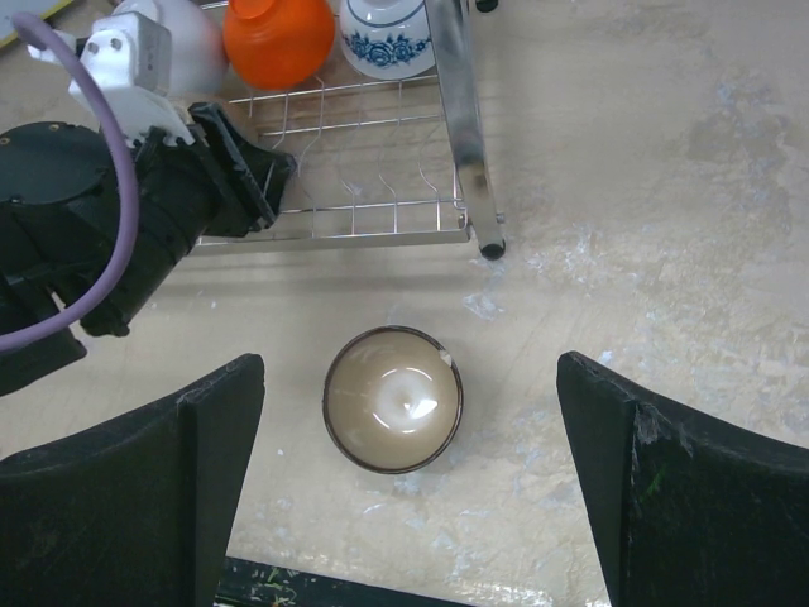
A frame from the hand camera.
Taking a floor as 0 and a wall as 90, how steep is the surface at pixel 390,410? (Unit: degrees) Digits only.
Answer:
2
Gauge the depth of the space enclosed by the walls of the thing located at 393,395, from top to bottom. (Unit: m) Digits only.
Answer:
0.057
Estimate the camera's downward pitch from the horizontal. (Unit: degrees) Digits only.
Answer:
71
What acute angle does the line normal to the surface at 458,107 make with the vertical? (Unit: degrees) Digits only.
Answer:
64
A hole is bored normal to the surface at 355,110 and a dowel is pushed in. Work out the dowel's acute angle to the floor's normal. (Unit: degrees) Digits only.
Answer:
0
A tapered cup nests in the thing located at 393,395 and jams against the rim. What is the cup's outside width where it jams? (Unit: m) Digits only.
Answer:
0.103
